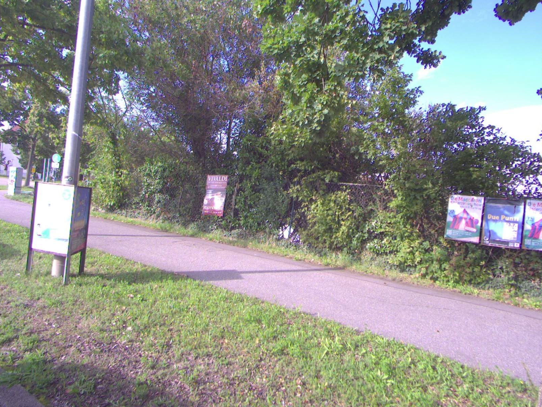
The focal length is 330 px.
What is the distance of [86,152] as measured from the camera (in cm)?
4088

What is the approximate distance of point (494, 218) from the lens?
6.12 m

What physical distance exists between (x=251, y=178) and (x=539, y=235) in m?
6.64

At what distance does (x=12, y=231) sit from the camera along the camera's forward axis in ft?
25.0

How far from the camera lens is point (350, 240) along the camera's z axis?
7594mm

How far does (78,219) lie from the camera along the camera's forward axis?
15.1ft

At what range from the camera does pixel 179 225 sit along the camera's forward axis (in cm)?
1087

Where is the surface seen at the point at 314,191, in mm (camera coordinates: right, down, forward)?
(1088, -296, 8284)

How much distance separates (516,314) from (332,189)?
461cm

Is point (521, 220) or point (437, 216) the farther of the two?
point (437, 216)

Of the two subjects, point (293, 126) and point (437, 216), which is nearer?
point (293, 126)

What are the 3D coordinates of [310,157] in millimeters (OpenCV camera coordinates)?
(978, -1096, 8255)

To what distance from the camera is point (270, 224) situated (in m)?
9.03

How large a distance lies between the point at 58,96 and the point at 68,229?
6.05m

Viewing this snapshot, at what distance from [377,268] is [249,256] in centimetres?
285

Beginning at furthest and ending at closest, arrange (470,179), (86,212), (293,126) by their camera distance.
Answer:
(470,179), (86,212), (293,126)

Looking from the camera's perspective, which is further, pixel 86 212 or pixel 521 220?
pixel 521 220

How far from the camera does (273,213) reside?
8890 mm

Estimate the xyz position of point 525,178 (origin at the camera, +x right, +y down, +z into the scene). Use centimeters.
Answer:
(486, -46, 624)

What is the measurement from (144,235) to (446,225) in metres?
7.52

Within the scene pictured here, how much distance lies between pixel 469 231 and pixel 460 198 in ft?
2.12

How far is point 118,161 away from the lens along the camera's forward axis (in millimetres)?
12740

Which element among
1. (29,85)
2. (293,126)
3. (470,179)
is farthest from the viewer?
(29,85)
